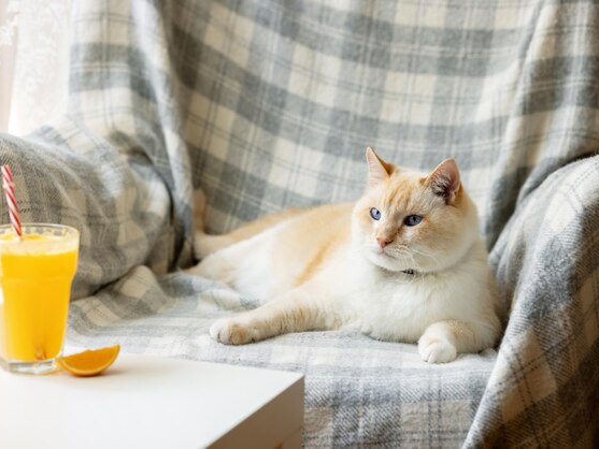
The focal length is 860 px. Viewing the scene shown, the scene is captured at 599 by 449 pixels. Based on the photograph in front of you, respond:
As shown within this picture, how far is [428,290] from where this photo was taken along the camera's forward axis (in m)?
1.50

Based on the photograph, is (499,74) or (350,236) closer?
(350,236)

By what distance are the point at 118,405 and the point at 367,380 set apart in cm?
54

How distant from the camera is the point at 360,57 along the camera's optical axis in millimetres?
2105

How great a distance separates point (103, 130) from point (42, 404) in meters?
1.32

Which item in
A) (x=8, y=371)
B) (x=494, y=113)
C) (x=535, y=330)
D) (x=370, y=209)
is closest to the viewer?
(x=8, y=371)

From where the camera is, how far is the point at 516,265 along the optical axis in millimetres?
1632

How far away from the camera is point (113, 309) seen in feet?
5.54

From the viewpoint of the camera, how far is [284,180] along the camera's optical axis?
2.14m

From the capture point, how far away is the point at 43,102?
210cm

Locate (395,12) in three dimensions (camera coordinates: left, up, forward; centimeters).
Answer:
(-23, 51, 208)

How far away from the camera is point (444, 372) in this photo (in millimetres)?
1310

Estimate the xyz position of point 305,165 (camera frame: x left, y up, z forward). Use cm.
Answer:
(-2, 15, 213)

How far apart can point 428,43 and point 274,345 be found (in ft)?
3.15

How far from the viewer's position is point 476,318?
149 centimetres

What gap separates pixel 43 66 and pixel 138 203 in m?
0.42

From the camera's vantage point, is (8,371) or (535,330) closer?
(8,371)

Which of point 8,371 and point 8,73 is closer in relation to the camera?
point 8,371

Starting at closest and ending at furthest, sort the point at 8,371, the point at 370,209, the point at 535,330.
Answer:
the point at 8,371 → the point at 535,330 → the point at 370,209

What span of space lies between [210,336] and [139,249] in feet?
1.61

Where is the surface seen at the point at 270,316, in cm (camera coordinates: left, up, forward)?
(5, -16, 149)

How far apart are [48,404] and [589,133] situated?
1.38 meters

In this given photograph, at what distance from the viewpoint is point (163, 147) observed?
2.11 metres
